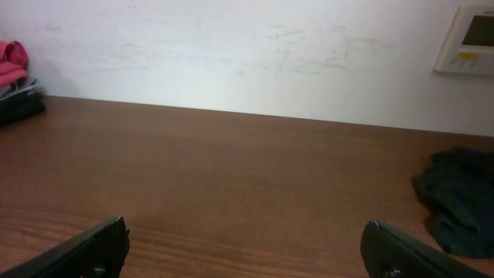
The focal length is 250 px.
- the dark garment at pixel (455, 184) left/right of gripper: right
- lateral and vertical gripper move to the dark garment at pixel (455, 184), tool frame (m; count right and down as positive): (0.306, 0.141)
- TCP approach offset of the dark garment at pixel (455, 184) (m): 0.231
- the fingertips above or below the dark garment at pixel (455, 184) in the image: below
